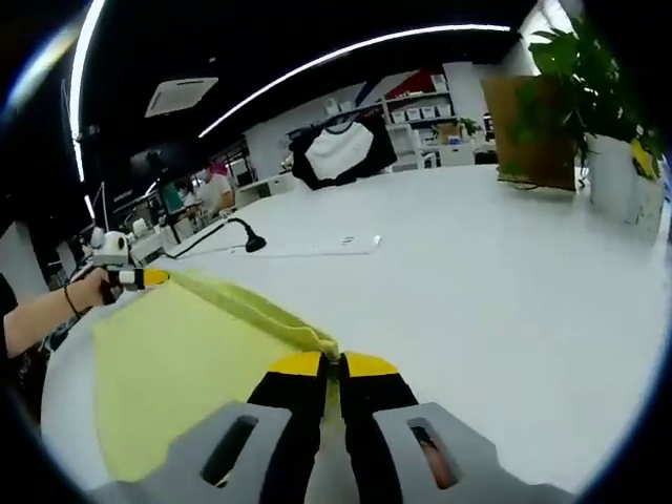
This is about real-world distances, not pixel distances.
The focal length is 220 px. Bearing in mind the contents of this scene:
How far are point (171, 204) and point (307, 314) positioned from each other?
197.2cm

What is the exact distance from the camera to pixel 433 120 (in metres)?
3.562

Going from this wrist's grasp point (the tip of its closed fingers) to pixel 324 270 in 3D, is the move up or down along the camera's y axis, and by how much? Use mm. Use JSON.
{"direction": "up", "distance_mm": 35}

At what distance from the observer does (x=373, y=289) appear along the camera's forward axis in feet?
0.609

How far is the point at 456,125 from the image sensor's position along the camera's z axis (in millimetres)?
2051

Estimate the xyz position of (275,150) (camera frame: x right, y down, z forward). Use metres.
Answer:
(-1.625, -2.836, 5.645)

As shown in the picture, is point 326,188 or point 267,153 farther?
point 267,153

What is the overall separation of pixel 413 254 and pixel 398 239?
0.140ft

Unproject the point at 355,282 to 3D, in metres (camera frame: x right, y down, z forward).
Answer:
(0.020, 0.029, 0.203)

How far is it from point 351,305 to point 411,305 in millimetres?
48

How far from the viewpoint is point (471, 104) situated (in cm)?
304.7

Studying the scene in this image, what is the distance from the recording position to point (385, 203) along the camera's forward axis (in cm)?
41.4

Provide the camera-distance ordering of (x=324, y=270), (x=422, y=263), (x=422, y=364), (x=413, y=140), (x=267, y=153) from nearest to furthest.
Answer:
(x=422, y=364) → (x=422, y=263) → (x=324, y=270) → (x=413, y=140) → (x=267, y=153)

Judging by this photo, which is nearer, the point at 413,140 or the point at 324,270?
the point at 324,270

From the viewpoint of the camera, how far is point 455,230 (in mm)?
240

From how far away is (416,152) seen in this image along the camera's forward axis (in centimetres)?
187.4

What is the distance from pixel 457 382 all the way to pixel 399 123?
489.2 centimetres

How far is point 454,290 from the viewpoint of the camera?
0.505 ft

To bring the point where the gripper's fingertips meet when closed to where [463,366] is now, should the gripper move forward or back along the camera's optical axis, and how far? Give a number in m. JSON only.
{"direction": "back", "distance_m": 0.032}

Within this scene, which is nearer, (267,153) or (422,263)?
(422,263)

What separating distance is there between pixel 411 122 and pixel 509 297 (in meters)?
4.762

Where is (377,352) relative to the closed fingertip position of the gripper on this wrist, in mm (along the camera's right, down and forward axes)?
(16, 7, -2)

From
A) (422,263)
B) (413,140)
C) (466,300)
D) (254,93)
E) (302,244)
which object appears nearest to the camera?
(466,300)

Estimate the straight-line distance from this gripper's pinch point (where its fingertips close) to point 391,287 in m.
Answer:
0.070

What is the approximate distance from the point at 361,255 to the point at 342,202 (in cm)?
29.5

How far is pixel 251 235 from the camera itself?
1.162 ft

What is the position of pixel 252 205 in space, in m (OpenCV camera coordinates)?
(-0.364, -0.208, 0.939)
